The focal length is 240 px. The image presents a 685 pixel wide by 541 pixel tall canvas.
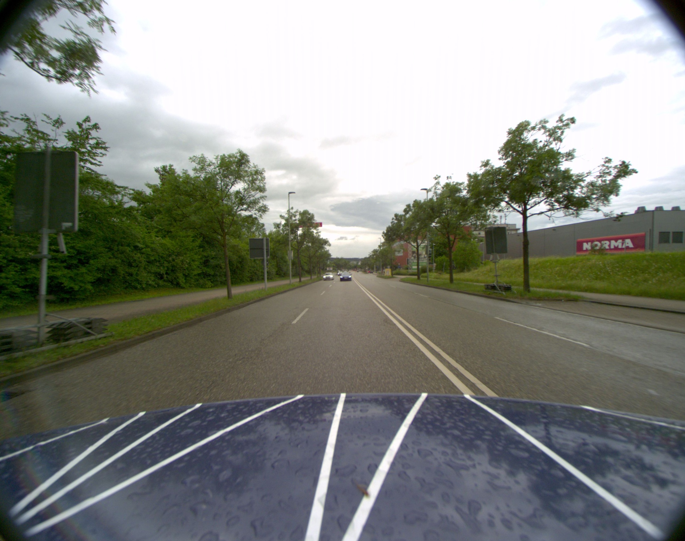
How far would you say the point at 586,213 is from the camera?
10244 mm

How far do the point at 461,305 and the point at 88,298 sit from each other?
19167mm

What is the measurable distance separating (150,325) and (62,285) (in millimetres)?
8487

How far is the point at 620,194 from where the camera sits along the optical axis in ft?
29.2

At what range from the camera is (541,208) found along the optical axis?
1035 centimetres

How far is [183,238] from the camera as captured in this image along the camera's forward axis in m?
20.0

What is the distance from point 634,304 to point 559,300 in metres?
2.32

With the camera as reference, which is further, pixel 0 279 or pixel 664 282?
pixel 664 282

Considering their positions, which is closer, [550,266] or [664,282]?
[664,282]

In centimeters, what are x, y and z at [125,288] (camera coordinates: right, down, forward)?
(-1402, 97, 1543)

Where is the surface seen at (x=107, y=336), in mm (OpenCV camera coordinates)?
(-5695, 1539, 5803)

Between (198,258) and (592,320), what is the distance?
25.2 meters

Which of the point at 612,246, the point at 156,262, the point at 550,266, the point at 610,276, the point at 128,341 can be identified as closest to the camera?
the point at 128,341

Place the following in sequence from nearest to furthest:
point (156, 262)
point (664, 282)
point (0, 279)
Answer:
point (0, 279) < point (664, 282) < point (156, 262)

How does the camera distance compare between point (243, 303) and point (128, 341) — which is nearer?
point (128, 341)

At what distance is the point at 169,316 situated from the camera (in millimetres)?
8541

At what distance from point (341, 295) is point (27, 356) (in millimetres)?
13252

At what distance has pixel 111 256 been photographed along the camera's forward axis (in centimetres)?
1397

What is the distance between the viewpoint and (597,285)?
14.8m

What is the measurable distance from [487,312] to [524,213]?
7080mm

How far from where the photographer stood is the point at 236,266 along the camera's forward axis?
90.9ft

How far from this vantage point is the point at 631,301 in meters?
10.8

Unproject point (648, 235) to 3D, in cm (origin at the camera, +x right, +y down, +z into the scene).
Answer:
(5515, -673, 4346)
